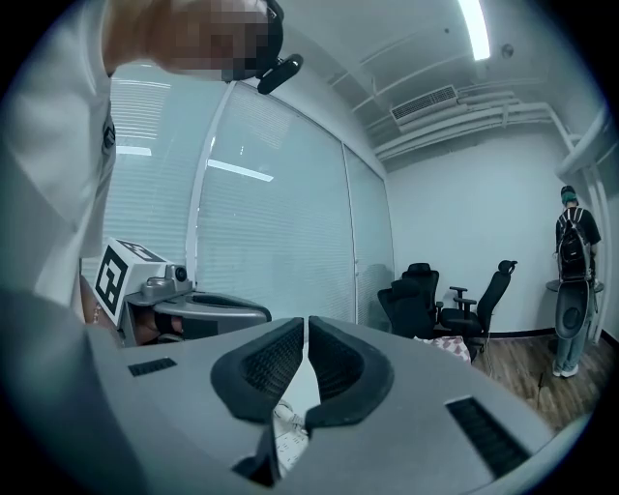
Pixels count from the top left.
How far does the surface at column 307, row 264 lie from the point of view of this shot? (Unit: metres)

0.867 m.

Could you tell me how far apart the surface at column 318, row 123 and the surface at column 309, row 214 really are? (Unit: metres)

0.944 m.

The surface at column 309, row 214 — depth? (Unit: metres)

0.931 m.

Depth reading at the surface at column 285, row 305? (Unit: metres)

0.733 m.

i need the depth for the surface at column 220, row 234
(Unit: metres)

0.564 m.

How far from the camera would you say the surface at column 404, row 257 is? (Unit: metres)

2.009 m.

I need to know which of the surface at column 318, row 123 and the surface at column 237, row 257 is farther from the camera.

The surface at column 318, row 123.

